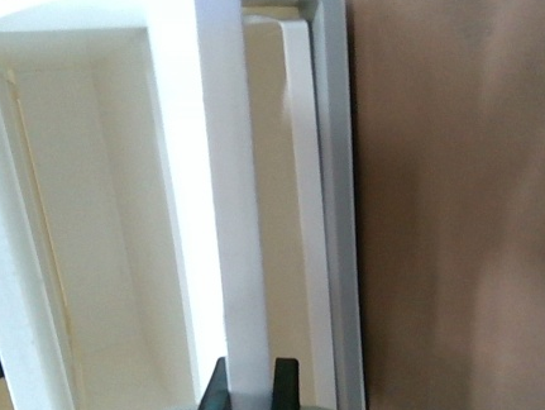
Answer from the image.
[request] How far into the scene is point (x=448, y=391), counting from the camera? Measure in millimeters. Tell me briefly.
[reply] The distance between the lens and point (x=448, y=391) is 198 millimeters.
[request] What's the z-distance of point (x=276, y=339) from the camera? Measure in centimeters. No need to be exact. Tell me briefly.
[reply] Point (x=276, y=339) has a depth from the camera of 30 centimeters.
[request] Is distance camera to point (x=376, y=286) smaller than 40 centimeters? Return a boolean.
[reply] true
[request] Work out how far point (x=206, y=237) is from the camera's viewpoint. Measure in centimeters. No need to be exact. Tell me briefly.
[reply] From the viewpoint of this photo, point (x=206, y=237) is 13 centimeters away.
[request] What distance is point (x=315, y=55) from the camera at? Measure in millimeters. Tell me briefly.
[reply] Point (x=315, y=55) lies at roughly 219 millimeters from the camera.
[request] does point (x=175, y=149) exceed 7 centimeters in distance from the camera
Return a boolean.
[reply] true
